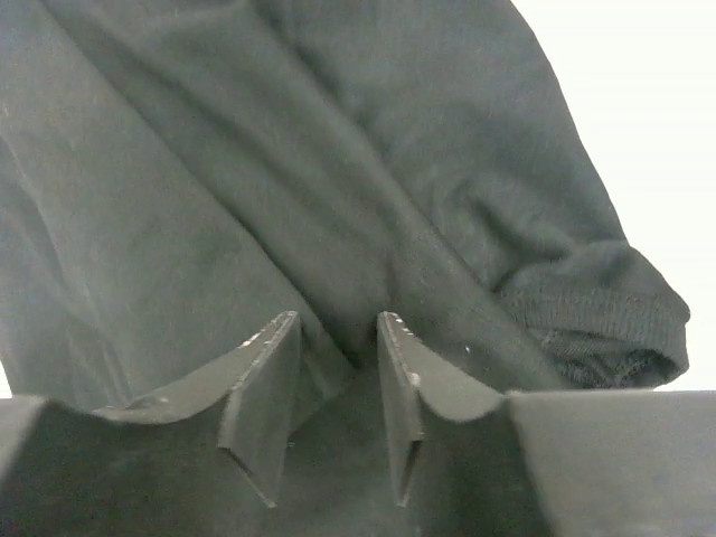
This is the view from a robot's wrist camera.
**How far from the camera would you say point (609, 122) is?**
about 15.3 centimetres

**Quick one: point (33, 151) or point (229, 375), which is farther out from the camera?**
point (33, 151)

**Camera distance of point (50, 207)?**
about 16.9 centimetres

**What's the depth to point (605, 83)?**
about 15.2 centimetres

